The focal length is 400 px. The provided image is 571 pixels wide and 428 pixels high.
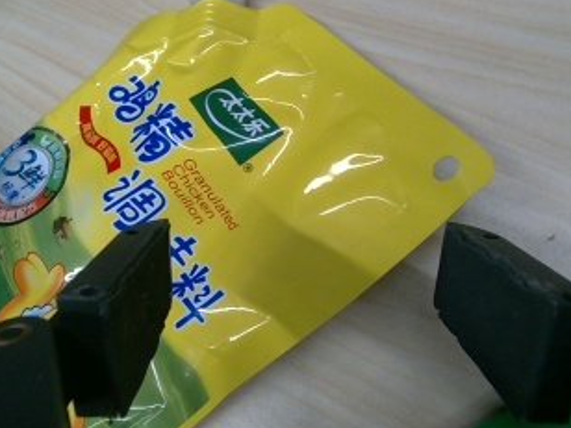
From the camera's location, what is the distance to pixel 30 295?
0.131 metres

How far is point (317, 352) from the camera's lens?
12.6 centimetres

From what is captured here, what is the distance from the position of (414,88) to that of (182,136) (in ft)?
0.268

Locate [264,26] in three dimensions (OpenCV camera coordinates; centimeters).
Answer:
(-0.8, -7.1, 15.2)

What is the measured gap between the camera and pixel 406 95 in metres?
0.120

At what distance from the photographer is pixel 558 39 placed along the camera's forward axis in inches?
5.22

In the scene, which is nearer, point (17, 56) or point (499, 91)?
point (499, 91)

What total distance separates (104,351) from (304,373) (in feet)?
0.251

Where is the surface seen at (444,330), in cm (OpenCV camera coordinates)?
(4.6, 3.4, 11.9)

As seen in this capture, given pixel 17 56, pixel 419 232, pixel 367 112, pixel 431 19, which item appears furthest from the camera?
pixel 17 56

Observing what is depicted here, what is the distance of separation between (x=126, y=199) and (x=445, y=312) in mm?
103

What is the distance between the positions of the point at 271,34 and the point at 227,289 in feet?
0.312

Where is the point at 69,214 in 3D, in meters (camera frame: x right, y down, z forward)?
(-0.076, 0.000, 0.138)

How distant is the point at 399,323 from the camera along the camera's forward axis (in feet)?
0.403

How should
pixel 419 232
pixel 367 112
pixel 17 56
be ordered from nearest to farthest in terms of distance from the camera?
pixel 419 232 → pixel 367 112 → pixel 17 56

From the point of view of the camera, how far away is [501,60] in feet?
0.446

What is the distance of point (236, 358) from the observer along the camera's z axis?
0.116 metres

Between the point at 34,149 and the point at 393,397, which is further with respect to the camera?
the point at 34,149

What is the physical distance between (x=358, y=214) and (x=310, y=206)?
0.015m

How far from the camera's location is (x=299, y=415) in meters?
0.123

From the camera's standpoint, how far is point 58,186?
14.4 centimetres
